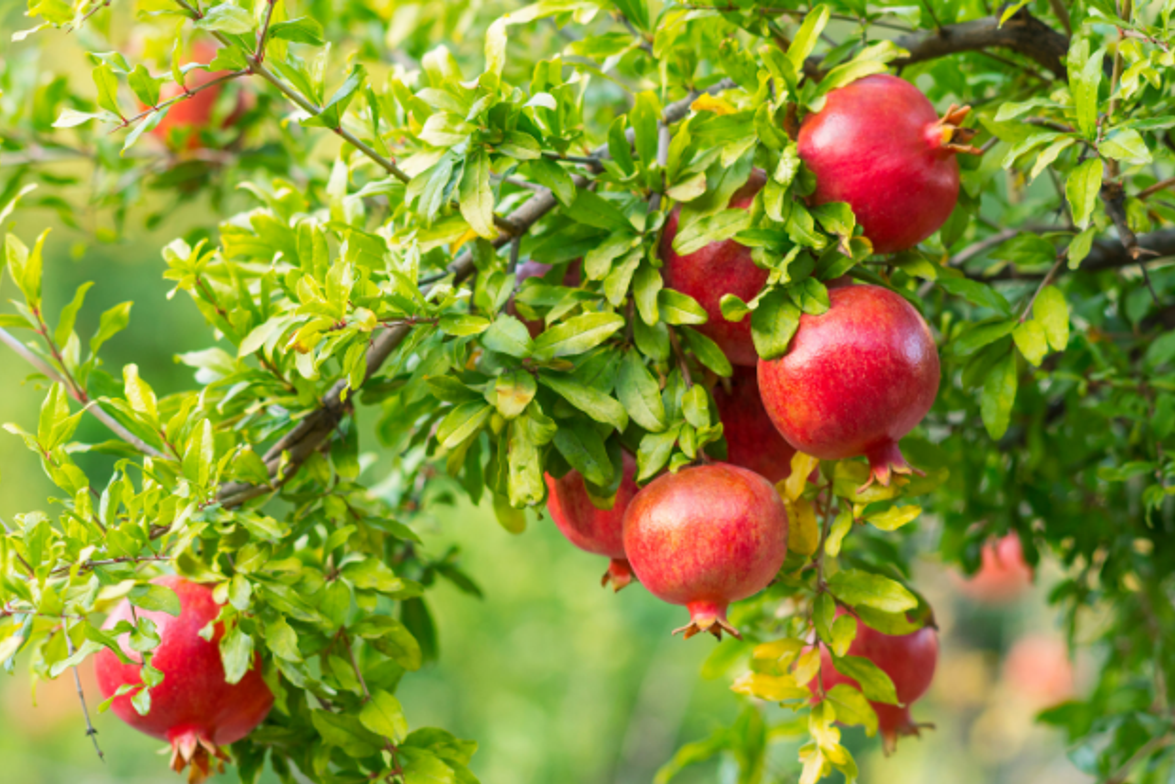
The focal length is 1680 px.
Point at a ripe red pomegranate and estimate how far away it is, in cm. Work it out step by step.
Location: (186, 684)
Edges: (127, 601), (222, 769)
Size in pixels = sqrt((222 - 127)^2 + (769 - 601)^2) = 193 px
Real size ≈ 9.0 cm
Depth = focal length * real size / size in pixels = 1680 * 9.0 / 193 = 78.3 cm
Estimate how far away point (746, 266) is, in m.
0.758
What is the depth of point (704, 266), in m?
0.757
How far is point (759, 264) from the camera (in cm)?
73.8
